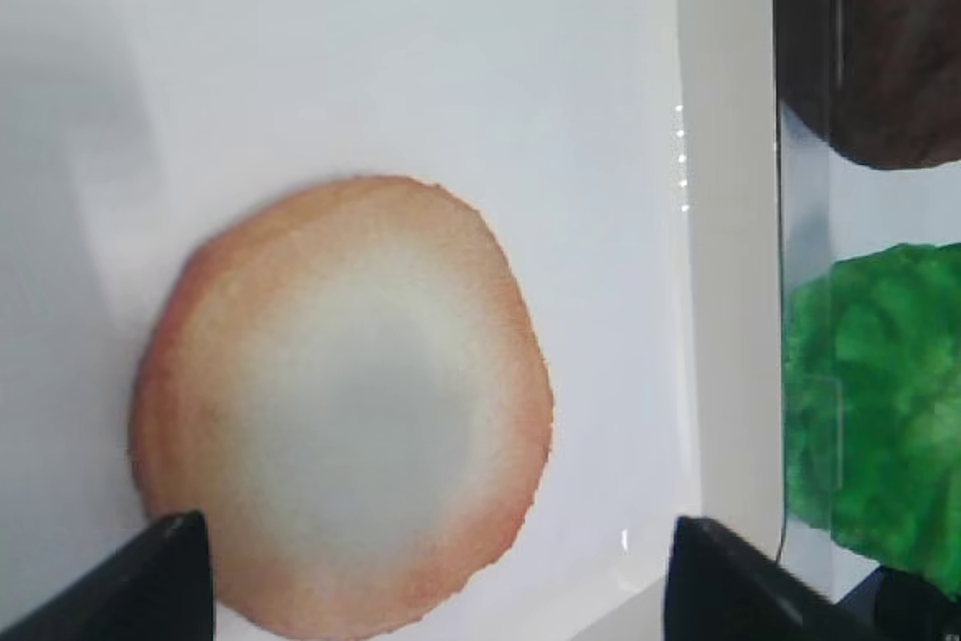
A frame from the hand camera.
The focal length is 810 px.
How far left or right of the fingertips is the tray at (732, 331)? I need it in centimetres.
Right by 9.0cm

Would a 29cm advance of the TCP along its approach vector fall short of the tray at (732, 331)? (Y/N)
N

